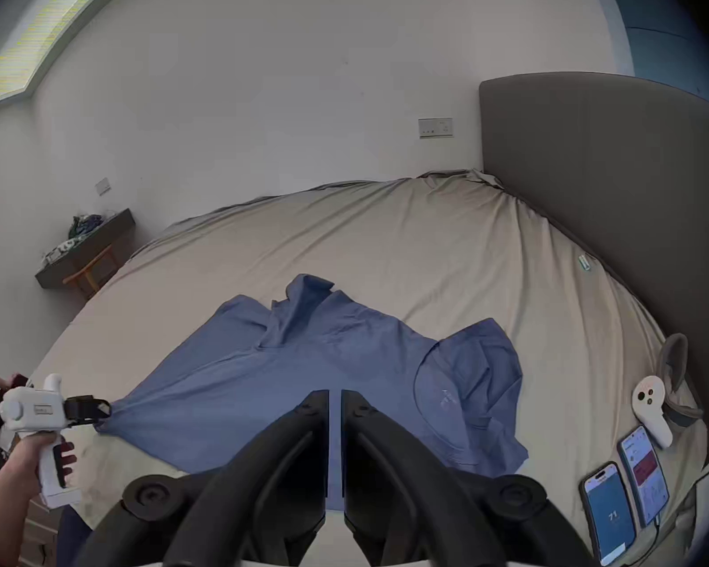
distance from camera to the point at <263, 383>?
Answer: The point at <263, 383> sits about 37.4 cm away.
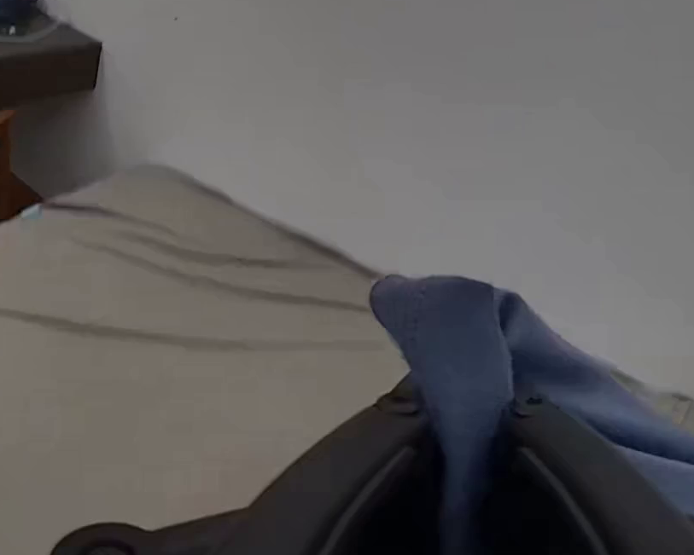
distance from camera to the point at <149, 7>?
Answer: The point at <149, 7> sits about 106.4 cm away.
